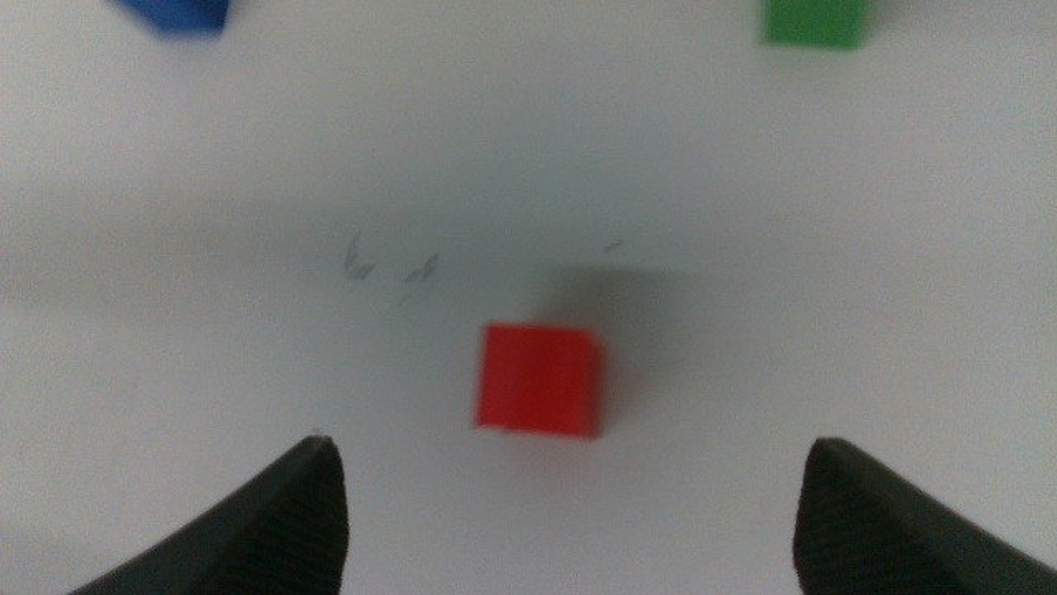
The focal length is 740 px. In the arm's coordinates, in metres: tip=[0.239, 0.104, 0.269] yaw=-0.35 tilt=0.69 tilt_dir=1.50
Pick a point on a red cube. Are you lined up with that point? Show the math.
Red cube: pixel (537, 380)
Where the gripper would land, going straight down: (660, 529)
Offset right in the picture: about -0.047 m
Offset up in the picture: about 0.063 m
Picture right, in the arm's axes = (cos(yaw), sin(yaw)) = (cos(-0.35), sin(-0.35)) = (0.939, -0.343)
Picture up, in the arm's axes = (-sin(yaw), cos(yaw)) = (0.343, 0.939)
Move = offset right * picture right + offset up * picture up = -0.047 * (0.939, -0.343) + 0.063 * (0.343, 0.939) = (-0.023, 0.075) m
Goal = tip + move = (0.239, 0.104) + (-0.023, 0.075) = (0.216, 0.179) m
Distance to move = sqrt((-0.023)^2 + 0.075^2) = 0.078 m
Lined up (within 0.02 m)? 0.078 >= 0.02, so no
